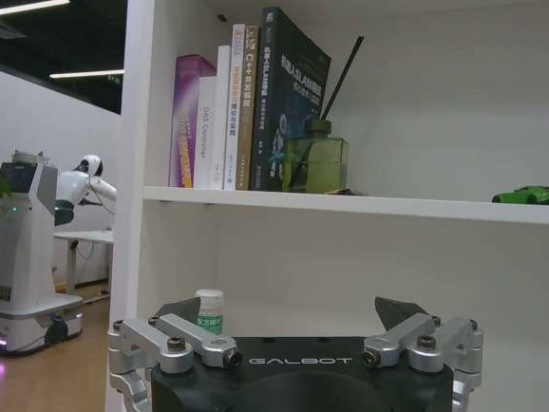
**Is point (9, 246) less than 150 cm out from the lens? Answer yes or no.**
No

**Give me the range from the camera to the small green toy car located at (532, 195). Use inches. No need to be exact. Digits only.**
16

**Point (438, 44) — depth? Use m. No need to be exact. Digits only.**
0.63

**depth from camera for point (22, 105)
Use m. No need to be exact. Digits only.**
3.74

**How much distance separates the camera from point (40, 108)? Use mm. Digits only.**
3906

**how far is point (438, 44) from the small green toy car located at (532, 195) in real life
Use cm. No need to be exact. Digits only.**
33

